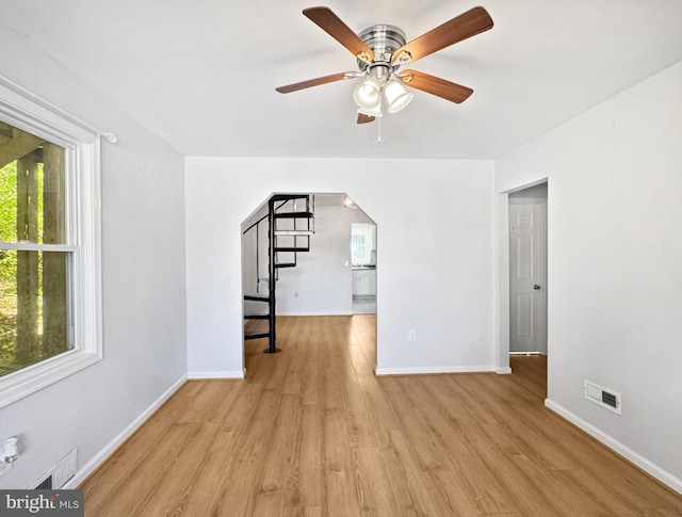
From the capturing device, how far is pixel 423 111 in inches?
90.6

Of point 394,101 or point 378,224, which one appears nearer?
point 394,101

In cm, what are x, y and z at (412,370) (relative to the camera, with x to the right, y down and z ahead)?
(81, 126, 355)

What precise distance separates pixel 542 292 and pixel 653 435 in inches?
95.0

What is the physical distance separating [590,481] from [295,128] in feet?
10.2

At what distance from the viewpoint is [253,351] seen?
4.43m

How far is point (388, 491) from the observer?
1.78m

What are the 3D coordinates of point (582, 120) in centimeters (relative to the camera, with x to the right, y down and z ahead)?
(182, -104, 238)

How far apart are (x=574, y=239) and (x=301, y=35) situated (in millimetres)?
2423

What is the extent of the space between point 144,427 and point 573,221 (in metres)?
3.72

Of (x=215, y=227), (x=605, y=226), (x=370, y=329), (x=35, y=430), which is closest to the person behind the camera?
(x=35, y=430)

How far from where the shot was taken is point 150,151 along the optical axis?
269cm

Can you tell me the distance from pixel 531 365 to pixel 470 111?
308 centimetres

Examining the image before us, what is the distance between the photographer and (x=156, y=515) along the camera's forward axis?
1620 millimetres

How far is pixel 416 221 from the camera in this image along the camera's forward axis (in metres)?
3.56

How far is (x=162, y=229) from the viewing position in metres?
2.87

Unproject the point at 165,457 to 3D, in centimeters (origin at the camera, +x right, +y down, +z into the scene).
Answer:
(-116, 132, 209)

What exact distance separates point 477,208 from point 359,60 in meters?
2.59

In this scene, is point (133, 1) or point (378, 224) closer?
point (133, 1)

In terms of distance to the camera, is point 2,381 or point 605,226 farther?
point 605,226

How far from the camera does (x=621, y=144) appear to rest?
82.1 inches

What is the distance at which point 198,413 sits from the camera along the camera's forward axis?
2686 mm

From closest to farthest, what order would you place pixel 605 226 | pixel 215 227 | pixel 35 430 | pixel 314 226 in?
1. pixel 35 430
2. pixel 605 226
3. pixel 215 227
4. pixel 314 226
